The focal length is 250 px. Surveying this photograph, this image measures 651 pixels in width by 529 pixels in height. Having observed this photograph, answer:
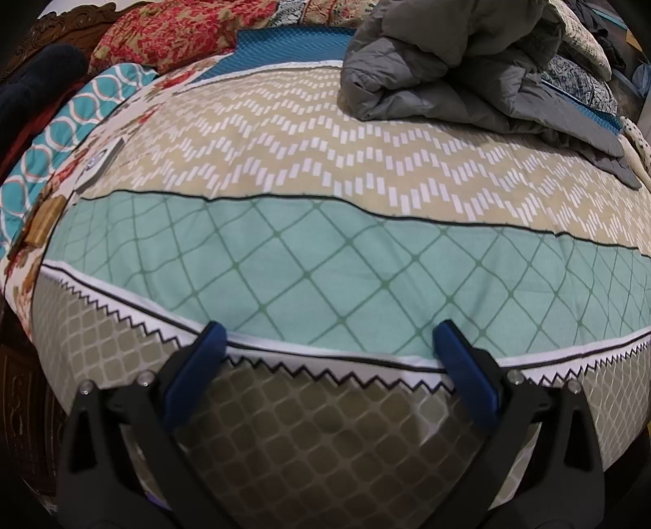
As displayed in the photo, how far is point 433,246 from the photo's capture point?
0.119m

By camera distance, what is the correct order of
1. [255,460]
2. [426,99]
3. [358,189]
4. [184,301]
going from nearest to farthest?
[255,460], [184,301], [358,189], [426,99]

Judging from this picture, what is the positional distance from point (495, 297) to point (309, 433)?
102mm

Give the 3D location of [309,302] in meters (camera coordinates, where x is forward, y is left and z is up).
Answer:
(0.106, 0.008, -0.019)

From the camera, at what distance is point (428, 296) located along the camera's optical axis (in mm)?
105

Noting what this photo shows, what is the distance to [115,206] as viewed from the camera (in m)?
0.136

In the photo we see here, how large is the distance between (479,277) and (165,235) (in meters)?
0.170

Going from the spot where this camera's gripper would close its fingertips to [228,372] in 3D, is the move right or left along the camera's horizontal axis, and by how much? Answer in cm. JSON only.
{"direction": "left", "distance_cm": 3.9}

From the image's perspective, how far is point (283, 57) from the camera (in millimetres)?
347

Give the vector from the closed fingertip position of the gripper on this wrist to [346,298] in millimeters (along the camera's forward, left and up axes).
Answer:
(-24, -9, 18)

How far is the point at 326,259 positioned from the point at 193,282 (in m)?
0.065

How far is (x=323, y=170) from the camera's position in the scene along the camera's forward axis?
0.152 meters

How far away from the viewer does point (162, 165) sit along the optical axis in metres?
0.161

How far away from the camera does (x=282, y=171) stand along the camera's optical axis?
0.497 feet

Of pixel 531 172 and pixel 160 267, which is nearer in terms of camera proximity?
pixel 160 267

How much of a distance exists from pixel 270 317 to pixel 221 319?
23 mm

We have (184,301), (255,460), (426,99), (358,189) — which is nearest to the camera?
(255,460)

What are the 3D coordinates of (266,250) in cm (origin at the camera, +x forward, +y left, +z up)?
(12.1, 3.0, 0.4)

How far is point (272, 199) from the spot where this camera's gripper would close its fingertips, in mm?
76

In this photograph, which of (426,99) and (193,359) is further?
(426,99)

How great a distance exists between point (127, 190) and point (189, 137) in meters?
0.073

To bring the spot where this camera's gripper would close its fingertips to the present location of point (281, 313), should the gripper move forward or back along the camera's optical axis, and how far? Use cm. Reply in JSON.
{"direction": "back", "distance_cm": 2.7}

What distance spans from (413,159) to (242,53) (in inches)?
21.27

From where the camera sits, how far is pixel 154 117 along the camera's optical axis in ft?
0.868

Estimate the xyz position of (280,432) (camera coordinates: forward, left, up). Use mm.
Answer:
(74, 17, -63)

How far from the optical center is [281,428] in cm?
7.5
